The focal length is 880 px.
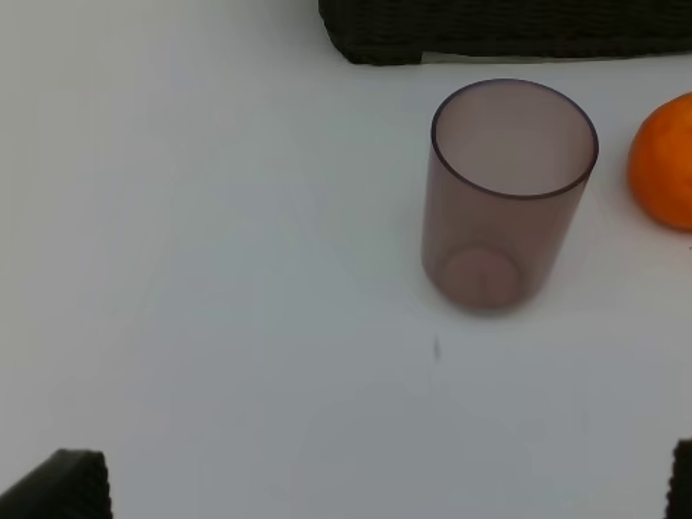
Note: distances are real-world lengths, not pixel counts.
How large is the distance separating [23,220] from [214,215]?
0.323ft

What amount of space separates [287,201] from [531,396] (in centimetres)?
16.3

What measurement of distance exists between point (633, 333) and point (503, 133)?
4.65 inches

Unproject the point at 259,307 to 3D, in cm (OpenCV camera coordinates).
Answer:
(-4.2, 2.4, 43.4)

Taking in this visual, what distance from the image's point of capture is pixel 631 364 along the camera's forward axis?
415 mm

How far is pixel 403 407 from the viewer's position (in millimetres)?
404

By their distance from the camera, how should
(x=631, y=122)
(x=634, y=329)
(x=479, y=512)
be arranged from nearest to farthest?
(x=479, y=512) → (x=634, y=329) → (x=631, y=122)

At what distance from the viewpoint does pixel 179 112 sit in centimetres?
50.8

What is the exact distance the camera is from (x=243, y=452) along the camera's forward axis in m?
0.392

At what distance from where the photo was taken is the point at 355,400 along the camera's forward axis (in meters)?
0.406

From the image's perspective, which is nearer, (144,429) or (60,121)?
(144,429)

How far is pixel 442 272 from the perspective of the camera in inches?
16.44

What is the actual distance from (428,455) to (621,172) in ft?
0.645

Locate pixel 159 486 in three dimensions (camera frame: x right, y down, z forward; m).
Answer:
(-0.080, 0.098, 0.385)

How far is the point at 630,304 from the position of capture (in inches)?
17.05

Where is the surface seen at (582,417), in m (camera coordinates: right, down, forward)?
(0.106, 0.071, 0.400)

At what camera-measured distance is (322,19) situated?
0.549m

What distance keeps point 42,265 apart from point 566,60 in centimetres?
31.8

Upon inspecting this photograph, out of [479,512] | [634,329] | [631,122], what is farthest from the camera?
[631,122]

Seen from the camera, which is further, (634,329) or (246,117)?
(246,117)

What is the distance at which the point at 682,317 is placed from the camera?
0.429 meters

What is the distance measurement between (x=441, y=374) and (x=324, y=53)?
22.3 centimetres

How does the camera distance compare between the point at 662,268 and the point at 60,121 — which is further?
the point at 60,121
